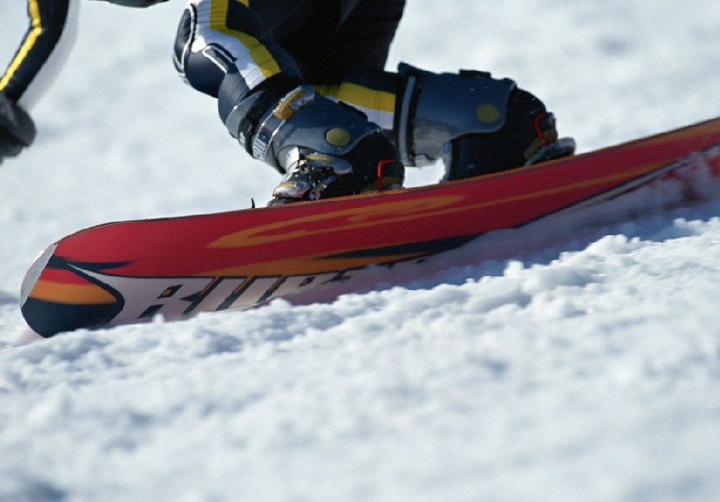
### Is the surface at (367, 30) at a shallower depth than the snowboard boot at (314, 143)?
no

### Depth reading at the surface at (526, 193)? A rough figure will do.
1.9 m

### What is the distance between the camera and the surface at (278, 274)? A rough figure will do.
1.9 m

### Report the point-to-point distance between the surface at (526, 193) and the snowboard boot at (314, 143). A rough figure will do.
0.4 m

### The surface at (388, 169) is how far from the camera? A rough figure will do.
2.1 m

